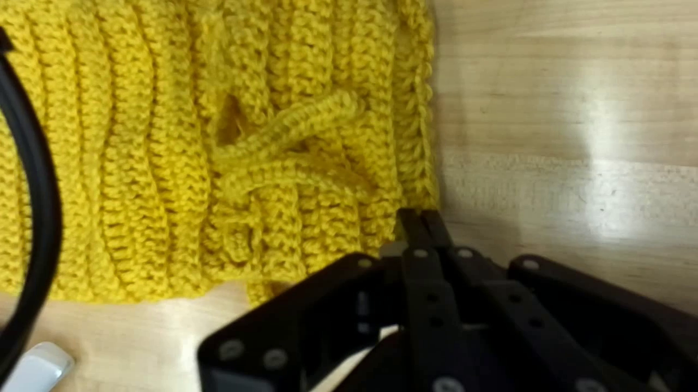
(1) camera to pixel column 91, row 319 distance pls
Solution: 9.7 inches from the camera.
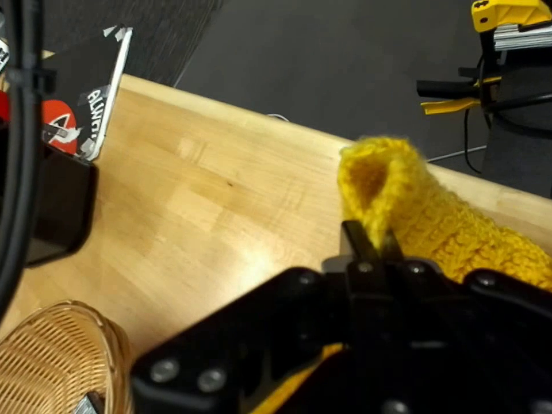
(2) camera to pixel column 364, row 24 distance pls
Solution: 69.9 inches from the camera.
